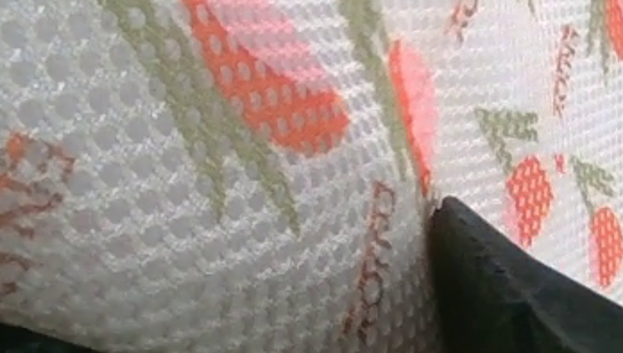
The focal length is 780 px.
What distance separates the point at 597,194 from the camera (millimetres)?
179mm.
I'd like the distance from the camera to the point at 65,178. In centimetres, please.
7.7cm.
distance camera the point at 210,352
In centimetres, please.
9.3cm.
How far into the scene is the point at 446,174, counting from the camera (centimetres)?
13.3cm.
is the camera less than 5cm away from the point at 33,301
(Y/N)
N.
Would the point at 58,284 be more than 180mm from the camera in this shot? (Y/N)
N.
